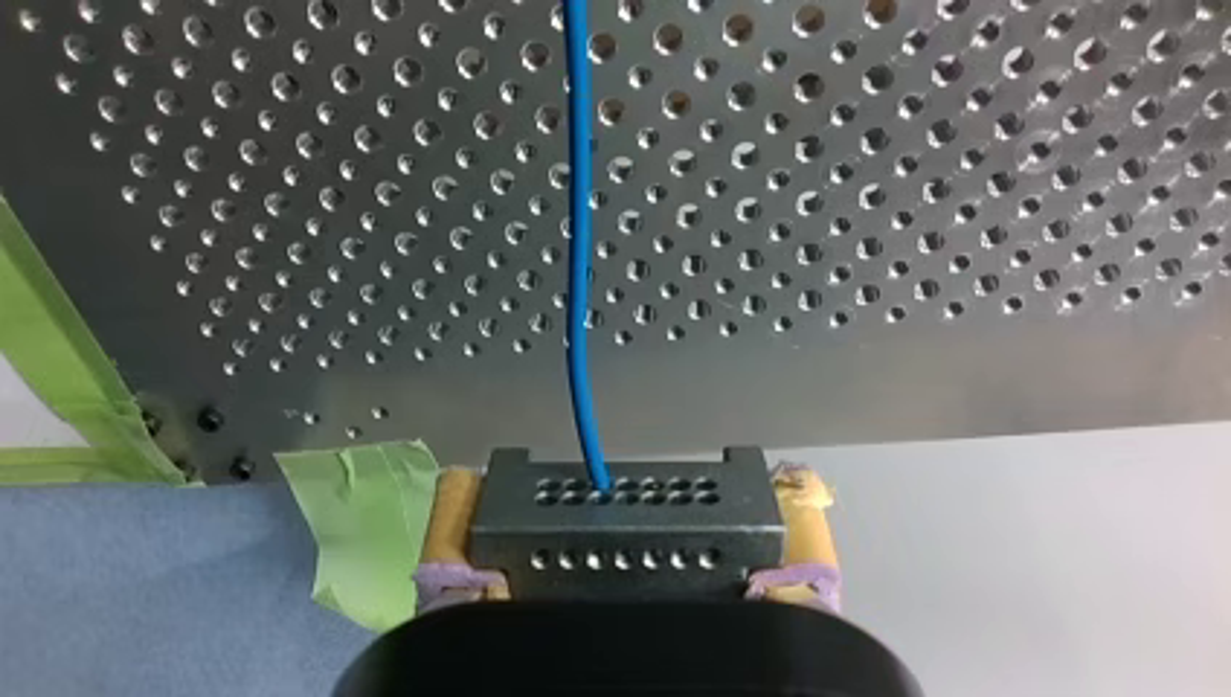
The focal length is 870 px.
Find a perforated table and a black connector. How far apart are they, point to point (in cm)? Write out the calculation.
Perforated table: pixel (945, 219), depth ≈ 29.0 cm
Black connector: pixel (625, 515), depth ≈ 10.5 cm
Gap in the image plane ≈ 12.7 cm
Depth gap = 29.0 - 10.5 = 18.5 cm
Straight-line distance = √(gap in the image plane² + depth gap²) = √(12.7² + 18.5²) = 22.4 cm
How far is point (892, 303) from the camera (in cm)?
31.4
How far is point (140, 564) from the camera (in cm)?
45.9
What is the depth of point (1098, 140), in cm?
27.5
